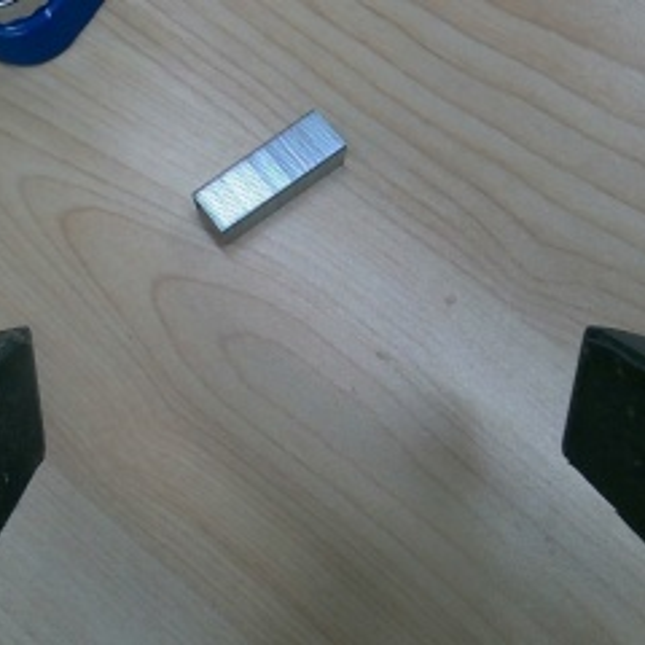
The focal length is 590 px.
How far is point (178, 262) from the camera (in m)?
0.139
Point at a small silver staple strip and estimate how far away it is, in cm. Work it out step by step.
Pixel: (299, 154)
Endpoints: (207, 220), (335, 131)
Size in the image = √((335 − 207)² + (220 − 131)²) = 156 px
Actual size ≈ 3.6 cm
Distance from the camera = focal length × actual size / size in the image = 590 × 3.6 / 156 = 13.6 cm
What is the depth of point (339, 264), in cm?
13.7
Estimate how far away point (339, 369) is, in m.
0.131
